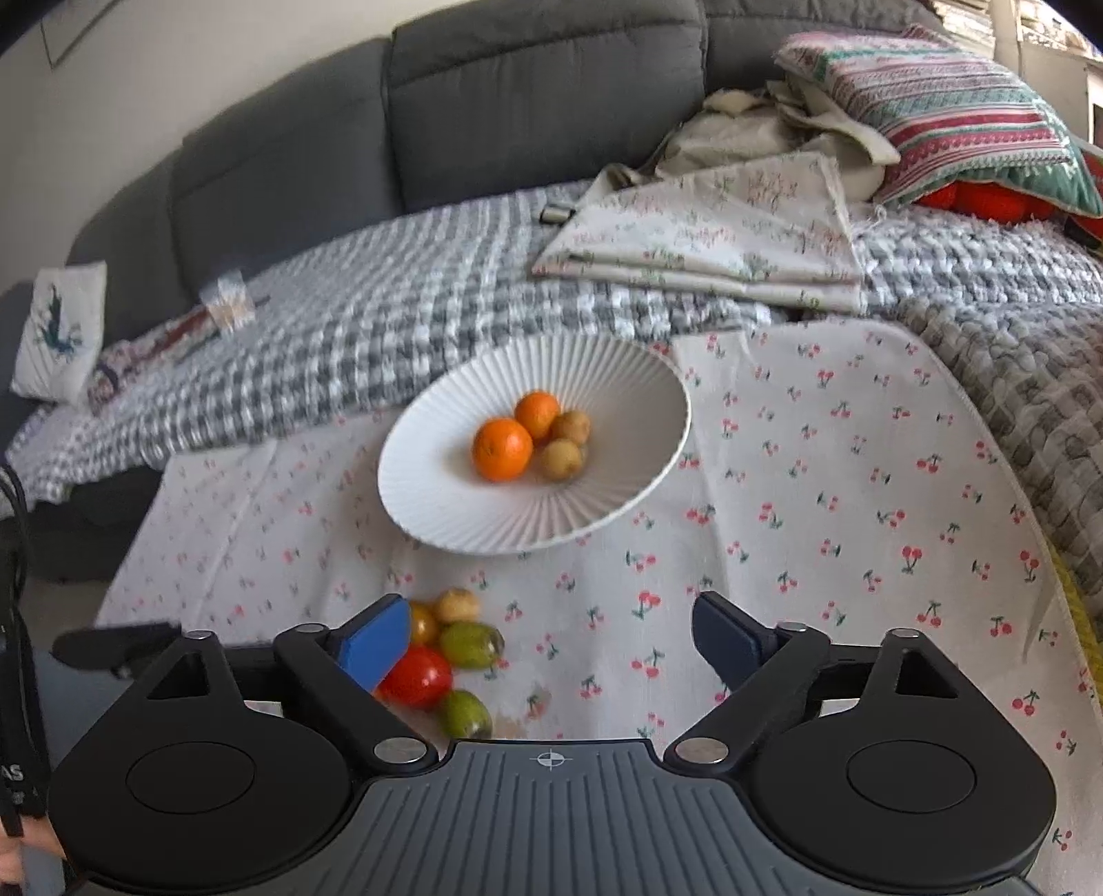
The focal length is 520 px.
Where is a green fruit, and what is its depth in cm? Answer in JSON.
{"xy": [469, 645], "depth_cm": 26.1}
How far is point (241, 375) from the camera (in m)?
0.500
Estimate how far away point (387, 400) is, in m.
0.460
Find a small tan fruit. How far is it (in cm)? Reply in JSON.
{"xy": [572, 424], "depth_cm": 35.1}
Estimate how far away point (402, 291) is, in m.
0.511
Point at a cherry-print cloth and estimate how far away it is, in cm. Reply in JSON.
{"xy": [840, 493], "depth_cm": 28.1}
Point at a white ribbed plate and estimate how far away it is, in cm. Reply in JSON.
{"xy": [633, 396], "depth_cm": 35.7}
